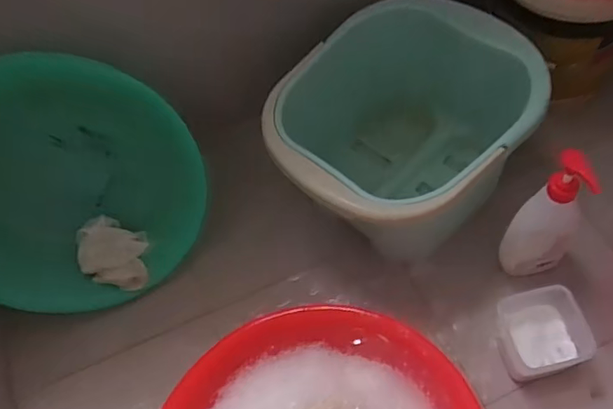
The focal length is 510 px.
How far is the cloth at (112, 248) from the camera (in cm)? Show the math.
Edges: (114, 218), (114, 286)
True size ≈ 10.4 cm
Apparent size = 286 − 218 = 68 px
Distance = focal length × true size / apparent size = 510 × 10.4 / 68 = 78.0 cm
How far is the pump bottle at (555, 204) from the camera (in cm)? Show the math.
Edges: (588, 160), (509, 275)
True size ≈ 18.3 cm
Apparent size = √((588 − 509)² + (275 − 160)²) = 140 px
Distance = focal length × true size / apparent size = 510 × 18.3 / 140 = 66.7 cm
